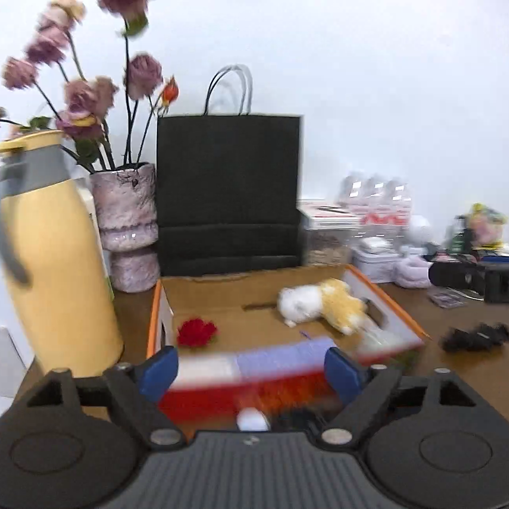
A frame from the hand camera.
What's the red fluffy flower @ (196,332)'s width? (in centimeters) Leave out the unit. 5.6
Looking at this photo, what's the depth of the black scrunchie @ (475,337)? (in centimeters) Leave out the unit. 35.2
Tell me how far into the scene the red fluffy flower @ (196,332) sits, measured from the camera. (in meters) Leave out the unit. 0.387
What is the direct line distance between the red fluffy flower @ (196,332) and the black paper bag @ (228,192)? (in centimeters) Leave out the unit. 24.3
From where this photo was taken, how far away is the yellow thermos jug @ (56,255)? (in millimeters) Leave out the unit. 257
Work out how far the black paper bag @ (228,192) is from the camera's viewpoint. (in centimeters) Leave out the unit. 48.0
